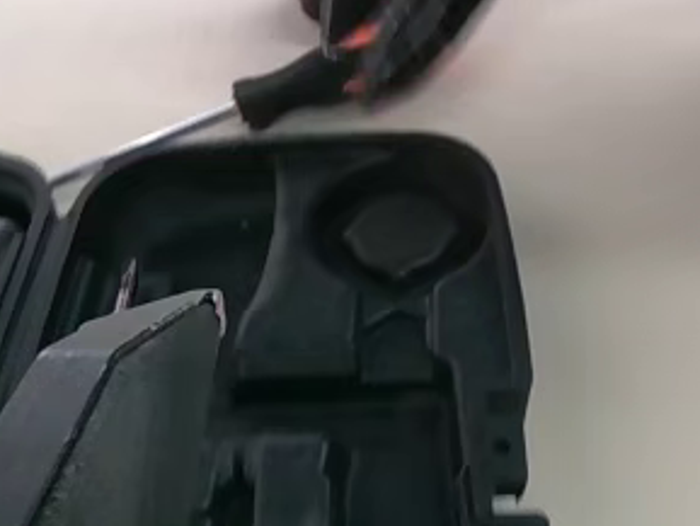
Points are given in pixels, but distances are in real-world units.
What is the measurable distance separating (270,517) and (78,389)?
0.543ft

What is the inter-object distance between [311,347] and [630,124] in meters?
0.153

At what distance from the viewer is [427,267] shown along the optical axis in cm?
28.7

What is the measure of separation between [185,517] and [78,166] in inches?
11.59

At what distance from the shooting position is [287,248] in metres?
0.291

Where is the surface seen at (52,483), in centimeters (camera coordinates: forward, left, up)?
(6.8, 2.0, -1.5)

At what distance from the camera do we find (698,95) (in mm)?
346

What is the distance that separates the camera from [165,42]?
16.46 inches

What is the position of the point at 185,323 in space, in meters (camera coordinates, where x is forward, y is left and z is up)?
(0.095, 0.016, -0.006)

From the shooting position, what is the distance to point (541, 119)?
0.349 m

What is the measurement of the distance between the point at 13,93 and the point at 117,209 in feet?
0.399

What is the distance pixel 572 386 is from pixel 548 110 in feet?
0.400

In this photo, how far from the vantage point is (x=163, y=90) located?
0.395 metres

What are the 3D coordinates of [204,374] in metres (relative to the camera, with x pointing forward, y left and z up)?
(0.101, 0.015, -0.012)

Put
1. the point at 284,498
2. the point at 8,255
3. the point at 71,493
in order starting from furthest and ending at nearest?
the point at 8,255, the point at 284,498, the point at 71,493

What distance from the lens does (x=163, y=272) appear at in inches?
12.00

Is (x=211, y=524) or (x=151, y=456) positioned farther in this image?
(x=211, y=524)

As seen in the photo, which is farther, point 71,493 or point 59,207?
point 59,207

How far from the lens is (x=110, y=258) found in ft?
1.010

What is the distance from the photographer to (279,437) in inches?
9.78

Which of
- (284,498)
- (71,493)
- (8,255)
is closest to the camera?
(71,493)

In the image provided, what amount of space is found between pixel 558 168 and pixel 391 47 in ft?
0.239

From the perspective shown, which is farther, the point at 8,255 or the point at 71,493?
the point at 8,255
